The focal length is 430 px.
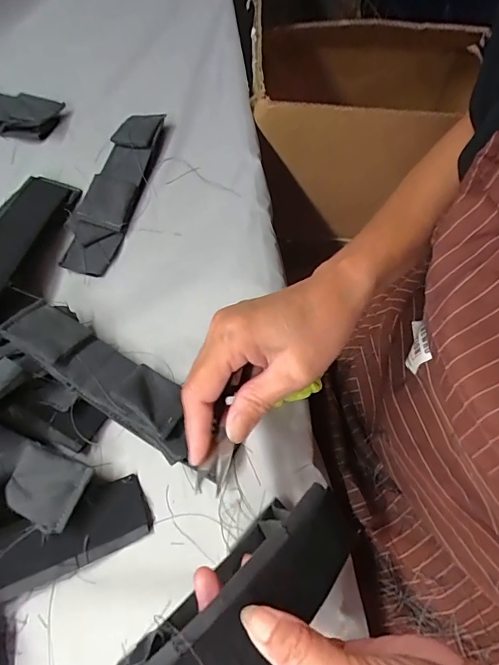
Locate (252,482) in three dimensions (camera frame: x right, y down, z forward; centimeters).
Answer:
(0.2, 11.2, 31.9)

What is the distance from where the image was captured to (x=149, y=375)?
0.340m

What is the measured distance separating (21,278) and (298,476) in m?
0.279

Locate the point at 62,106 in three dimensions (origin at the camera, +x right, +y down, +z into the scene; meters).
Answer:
(-0.199, -0.239, 0.455)

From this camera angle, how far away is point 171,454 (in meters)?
0.309

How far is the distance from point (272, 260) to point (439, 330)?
18.2cm

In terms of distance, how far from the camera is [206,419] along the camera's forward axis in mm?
244

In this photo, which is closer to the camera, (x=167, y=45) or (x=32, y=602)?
(x=32, y=602)

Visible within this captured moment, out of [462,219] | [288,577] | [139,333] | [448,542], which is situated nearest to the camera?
[288,577]

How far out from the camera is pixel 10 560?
0.940 ft

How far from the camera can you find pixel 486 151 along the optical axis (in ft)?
0.710

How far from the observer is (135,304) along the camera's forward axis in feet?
1.254

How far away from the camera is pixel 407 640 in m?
0.215

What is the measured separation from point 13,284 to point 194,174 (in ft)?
0.670

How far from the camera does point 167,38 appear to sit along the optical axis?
559mm

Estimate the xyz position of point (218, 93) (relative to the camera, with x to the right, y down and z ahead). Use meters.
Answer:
(-0.037, -0.288, 0.520)

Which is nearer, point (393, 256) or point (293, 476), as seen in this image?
point (393, 256)

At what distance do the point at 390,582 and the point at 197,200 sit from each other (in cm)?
37.7

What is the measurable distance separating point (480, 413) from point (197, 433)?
6.12 inches

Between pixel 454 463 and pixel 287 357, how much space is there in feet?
0.531

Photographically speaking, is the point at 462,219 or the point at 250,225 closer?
the point at 462,219

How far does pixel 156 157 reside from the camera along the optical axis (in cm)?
43.7

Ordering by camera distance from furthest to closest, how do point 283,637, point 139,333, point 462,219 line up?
point 139,333 → point 462,219 → point 283,637
